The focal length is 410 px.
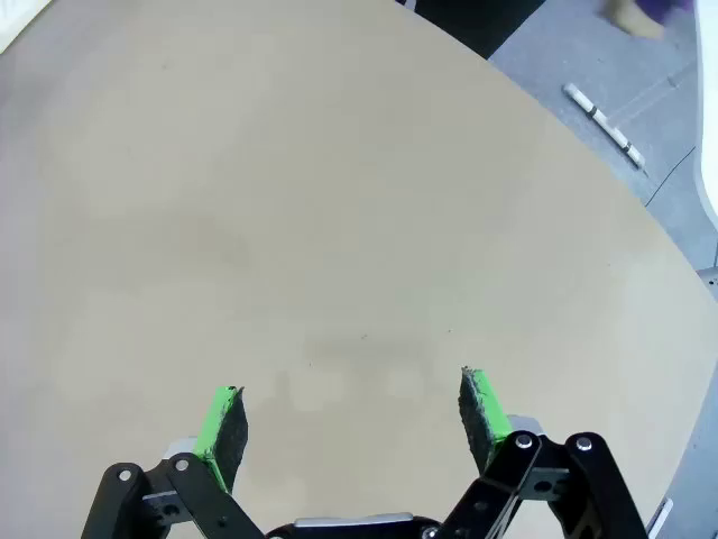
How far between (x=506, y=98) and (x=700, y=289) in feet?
0.999

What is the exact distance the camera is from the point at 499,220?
0.964 ft

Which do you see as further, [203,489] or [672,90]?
[672,90]

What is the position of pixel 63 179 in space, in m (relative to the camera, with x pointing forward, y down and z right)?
(0.240, -0.074, -0.223)

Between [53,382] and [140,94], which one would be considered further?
[140,94]

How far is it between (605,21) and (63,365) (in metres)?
2.356

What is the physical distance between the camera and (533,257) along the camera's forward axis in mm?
295

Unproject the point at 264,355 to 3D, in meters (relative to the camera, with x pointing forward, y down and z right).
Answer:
(0.251, 0.050, -0.061)

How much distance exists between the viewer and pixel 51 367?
222 millimetres

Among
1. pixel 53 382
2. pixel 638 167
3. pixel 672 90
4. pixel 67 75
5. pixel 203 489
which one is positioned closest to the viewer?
pixel 203 489

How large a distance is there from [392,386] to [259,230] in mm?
136

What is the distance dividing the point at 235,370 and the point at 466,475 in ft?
0.587

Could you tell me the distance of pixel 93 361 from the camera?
0.229 meters

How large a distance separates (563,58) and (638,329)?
1.527m

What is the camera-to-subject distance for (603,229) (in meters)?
0.313

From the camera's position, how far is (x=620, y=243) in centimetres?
31.6

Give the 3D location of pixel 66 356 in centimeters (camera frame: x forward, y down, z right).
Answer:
(22.5, 5.5, -20.4)

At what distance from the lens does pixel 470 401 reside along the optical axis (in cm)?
12.4

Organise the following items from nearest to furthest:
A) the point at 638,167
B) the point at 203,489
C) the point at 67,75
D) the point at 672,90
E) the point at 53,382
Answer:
the point at 203,489 < the point at 53,382 < the point at 67,75 < the point at 638,167 < the point at 672,90

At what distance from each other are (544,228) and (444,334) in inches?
4.84

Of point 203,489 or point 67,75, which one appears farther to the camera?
point 67,75

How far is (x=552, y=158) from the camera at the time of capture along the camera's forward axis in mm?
313

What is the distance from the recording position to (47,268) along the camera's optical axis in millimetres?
230
